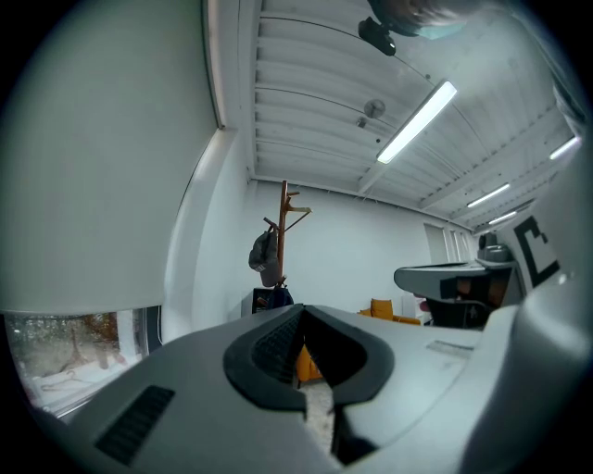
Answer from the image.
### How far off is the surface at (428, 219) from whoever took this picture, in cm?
289.5 centimetres.

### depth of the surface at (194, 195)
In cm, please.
91.8 centimetres.

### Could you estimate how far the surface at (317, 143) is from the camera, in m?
1.739 metres.

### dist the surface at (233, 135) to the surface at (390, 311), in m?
3.162 metres.

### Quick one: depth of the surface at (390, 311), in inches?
72.2 inches.

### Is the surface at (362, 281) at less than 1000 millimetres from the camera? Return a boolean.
False

